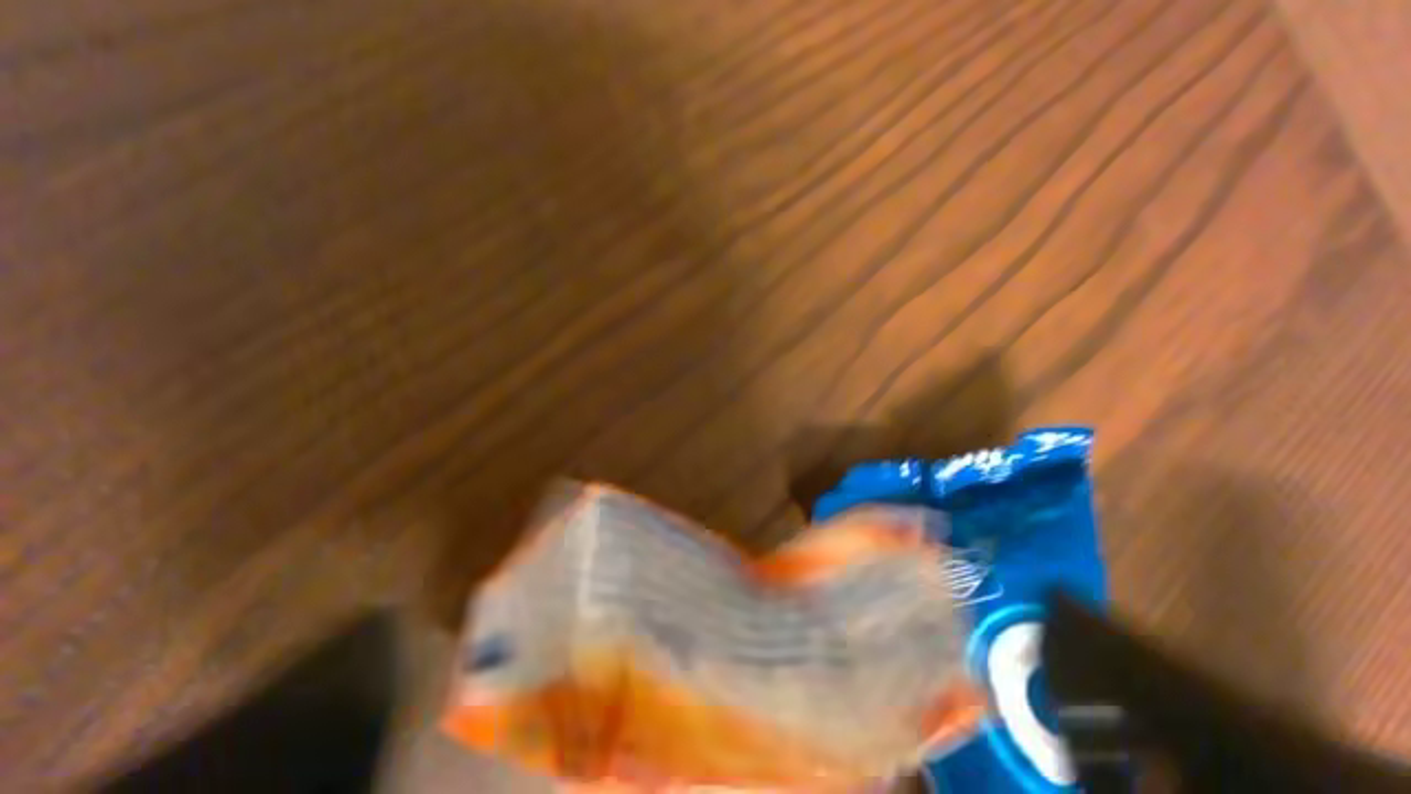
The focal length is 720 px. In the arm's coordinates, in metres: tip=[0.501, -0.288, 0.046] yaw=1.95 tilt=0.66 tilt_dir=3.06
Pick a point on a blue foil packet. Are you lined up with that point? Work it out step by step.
Blue foil packet: at (1010, 492)
Where the gripper would land, going straight down: (611, 601)
Error right in the image ≈ 0.081 m
Error up in the image ≈ 0.024 m
Image right, in the arm's axes = (cos(yaw), sin(yaw)) = (cos(1.95), sin(1.95)) = (-0.370, 0.929)
Image up, in the arm's axes = (-sin(yaw), cos(yaw)) = (-0.929, -0.370)
Move = error right × image right + error up × image up = 0.081 × (-0.370, 0.929) + 0.024 × (-0.929, -0.370) = (-0.052, 0.066) m
New position = tip + move = (0.501, -0.288) + (-0.052, 0.066) = (0.449, -0.222) m
Distance to move = √((-0.052)² + 0.066²) = 0.084 m
Lined up (within 0.02 m)? 0.084 ≥ 0.02, so no
